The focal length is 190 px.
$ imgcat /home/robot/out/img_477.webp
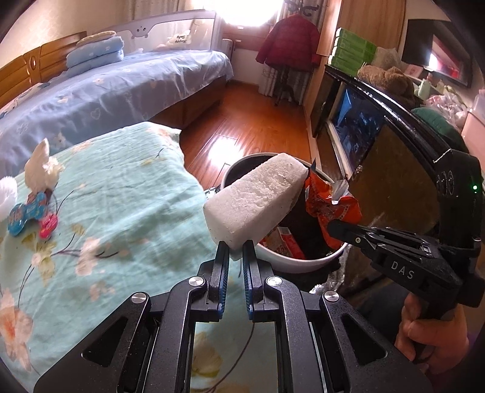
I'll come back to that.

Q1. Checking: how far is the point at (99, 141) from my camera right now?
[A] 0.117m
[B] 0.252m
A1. [B]

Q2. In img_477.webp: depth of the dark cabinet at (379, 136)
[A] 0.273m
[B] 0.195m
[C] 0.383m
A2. [C]

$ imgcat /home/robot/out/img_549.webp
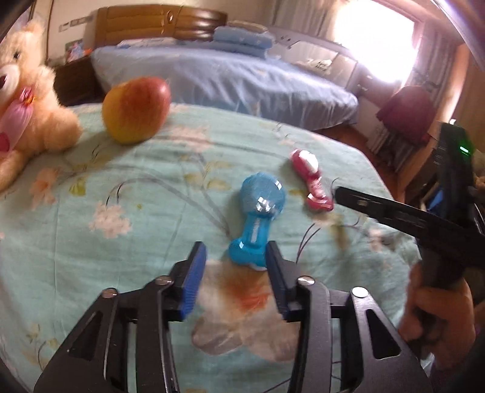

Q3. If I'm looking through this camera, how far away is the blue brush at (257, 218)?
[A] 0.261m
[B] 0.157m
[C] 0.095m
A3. [B]

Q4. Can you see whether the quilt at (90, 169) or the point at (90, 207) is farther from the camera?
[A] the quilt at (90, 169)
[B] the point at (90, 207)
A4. [A]

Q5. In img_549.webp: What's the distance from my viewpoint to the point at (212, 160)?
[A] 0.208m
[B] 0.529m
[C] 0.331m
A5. [A]

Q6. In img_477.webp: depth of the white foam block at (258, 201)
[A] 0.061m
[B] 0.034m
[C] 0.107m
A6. [C]

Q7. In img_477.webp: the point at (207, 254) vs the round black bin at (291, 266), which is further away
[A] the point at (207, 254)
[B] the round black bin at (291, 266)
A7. [B]

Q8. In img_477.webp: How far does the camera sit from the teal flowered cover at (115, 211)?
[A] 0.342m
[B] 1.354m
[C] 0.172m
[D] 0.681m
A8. [C]

